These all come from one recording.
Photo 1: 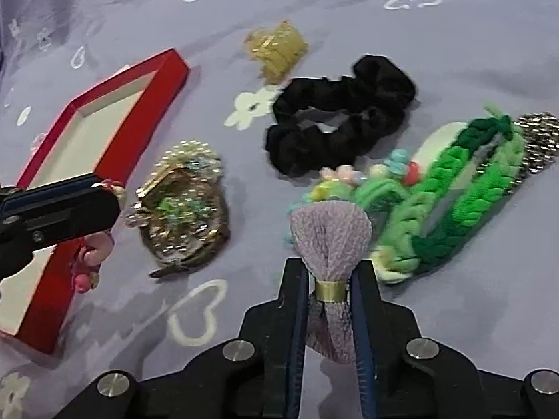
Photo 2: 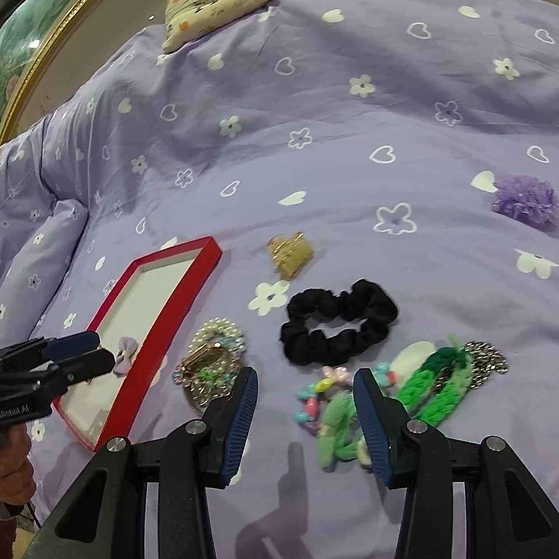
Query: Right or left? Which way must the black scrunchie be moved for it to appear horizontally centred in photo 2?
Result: left
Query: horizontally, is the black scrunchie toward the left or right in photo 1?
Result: right
